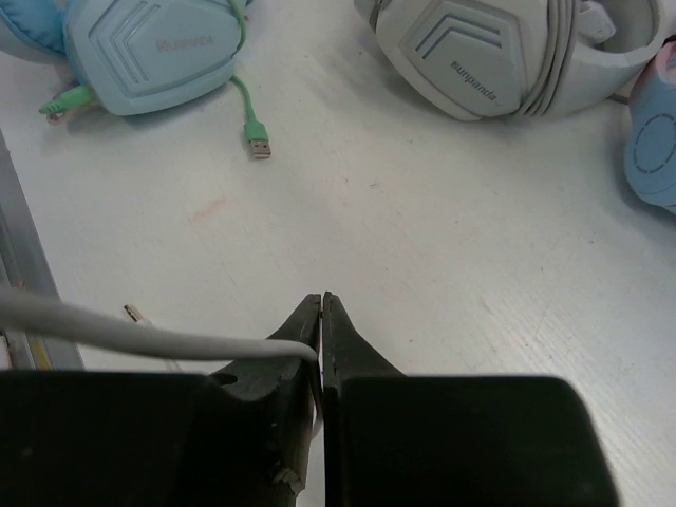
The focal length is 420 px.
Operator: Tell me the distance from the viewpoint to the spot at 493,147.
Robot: It's roughly 285 millimetres from the lens.
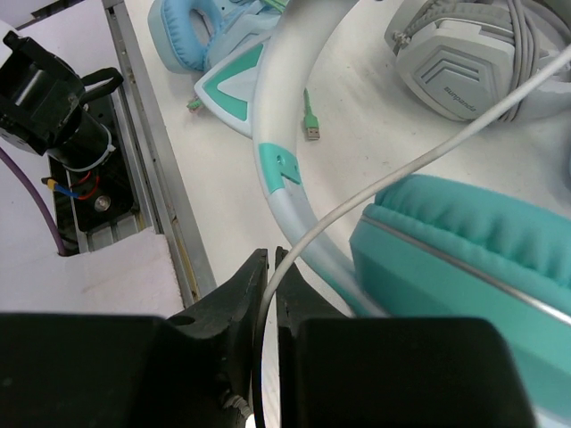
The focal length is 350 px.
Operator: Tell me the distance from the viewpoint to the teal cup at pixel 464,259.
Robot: It's roughly 77 millimetres from the lens.
